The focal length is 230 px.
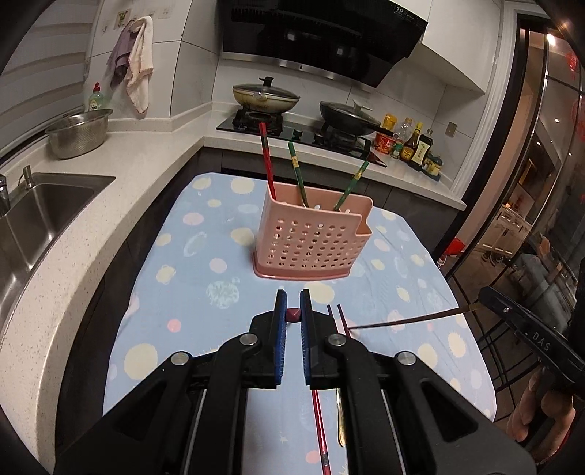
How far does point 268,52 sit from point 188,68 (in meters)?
0.490

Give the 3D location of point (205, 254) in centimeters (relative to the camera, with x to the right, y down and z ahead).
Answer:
(-15.2, 3.0, 36.8)

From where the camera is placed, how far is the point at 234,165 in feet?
2.606

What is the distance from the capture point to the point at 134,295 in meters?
0.266

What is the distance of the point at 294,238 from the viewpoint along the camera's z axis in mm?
327

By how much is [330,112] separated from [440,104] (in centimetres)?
93.7

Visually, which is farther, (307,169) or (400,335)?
(307,169)

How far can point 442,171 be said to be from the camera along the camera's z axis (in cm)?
114.6

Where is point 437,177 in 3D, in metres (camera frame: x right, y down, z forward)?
(0.876, -0.366, 1.128)

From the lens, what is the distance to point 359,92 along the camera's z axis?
43.98 inches

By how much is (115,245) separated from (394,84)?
61.34 inches

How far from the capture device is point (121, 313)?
30.7 centimetres

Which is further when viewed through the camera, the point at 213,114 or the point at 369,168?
the point at 213,114

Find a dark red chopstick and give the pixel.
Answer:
(293, 315)

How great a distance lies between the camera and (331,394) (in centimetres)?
24.0

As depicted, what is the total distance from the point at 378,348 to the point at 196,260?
1.095 feet

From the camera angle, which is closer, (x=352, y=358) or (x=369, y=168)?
(x=352, y=358)

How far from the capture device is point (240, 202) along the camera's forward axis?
521 mm
